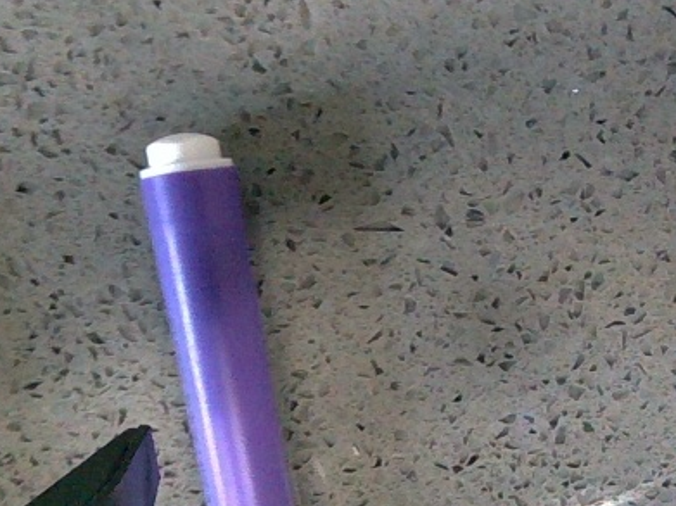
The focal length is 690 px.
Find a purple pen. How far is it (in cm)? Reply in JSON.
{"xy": [187, 185], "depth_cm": 10.9}
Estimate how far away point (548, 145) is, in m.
0.12
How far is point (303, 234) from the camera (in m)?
0.12
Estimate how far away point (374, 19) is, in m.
0.12
